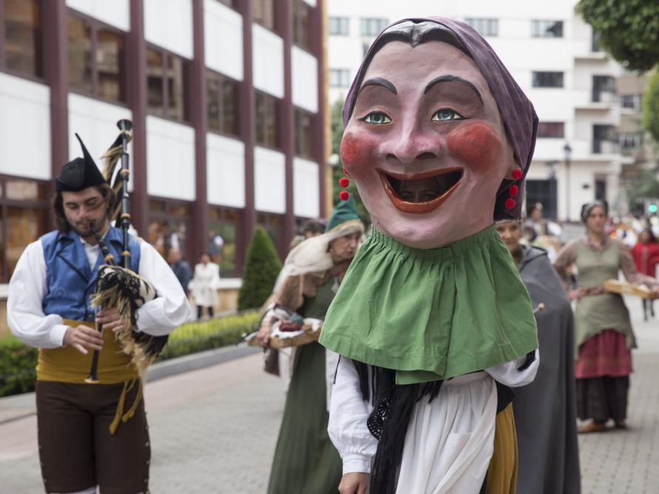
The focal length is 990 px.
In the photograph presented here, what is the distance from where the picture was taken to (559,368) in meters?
5.05

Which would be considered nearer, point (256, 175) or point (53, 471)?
point (53, 471)

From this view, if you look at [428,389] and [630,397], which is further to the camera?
[630,397]

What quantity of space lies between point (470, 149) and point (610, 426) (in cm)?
664

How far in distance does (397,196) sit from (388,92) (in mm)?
354

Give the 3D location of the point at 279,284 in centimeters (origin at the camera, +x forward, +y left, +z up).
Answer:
(626, 31, -24)

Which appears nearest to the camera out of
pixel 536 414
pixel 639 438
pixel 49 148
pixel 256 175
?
pixel 536 414

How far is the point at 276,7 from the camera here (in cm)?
2781

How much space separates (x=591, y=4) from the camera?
1201 cm

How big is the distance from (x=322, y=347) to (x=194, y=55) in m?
17.9

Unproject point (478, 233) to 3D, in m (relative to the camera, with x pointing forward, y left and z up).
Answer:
(3.40, -0.51, 0.05)

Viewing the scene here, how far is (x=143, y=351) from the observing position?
4.98 metres

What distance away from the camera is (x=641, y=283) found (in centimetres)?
856

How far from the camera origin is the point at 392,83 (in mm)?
3275

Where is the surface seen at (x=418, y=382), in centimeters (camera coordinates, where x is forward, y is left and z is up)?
(320, -29, -44)

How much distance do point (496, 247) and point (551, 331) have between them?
1.88m

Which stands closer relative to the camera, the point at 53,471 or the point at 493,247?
the point at 493,247

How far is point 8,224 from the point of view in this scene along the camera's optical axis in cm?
1598

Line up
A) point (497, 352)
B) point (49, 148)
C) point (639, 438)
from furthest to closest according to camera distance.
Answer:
point (49, 148) > point (639, 438) > point (497, 352)

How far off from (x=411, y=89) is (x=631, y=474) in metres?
4.87

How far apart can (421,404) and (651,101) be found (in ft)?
107

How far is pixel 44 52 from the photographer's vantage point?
55.5 ft

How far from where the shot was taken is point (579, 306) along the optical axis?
29.5 ft
